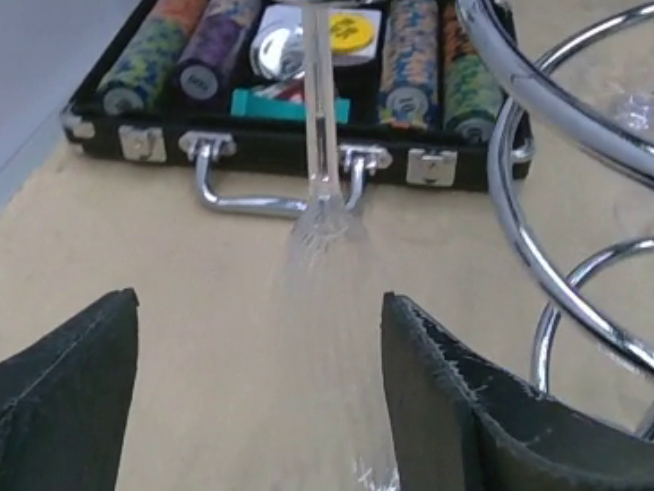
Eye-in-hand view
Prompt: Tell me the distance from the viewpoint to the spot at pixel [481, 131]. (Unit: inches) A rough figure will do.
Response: 17 inches.

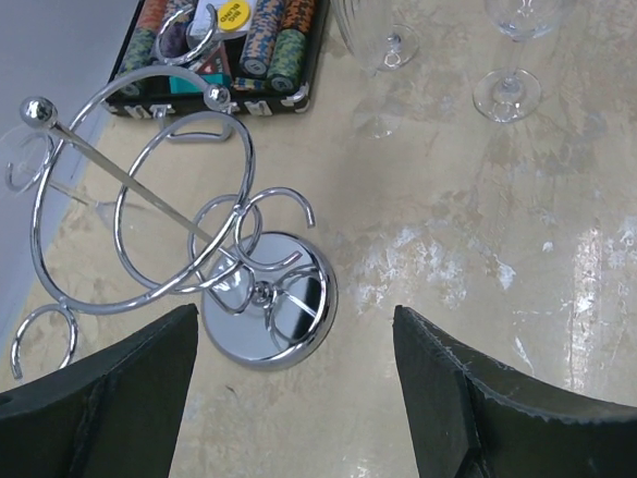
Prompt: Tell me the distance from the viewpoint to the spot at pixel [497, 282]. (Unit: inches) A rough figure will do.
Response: 16 inches.

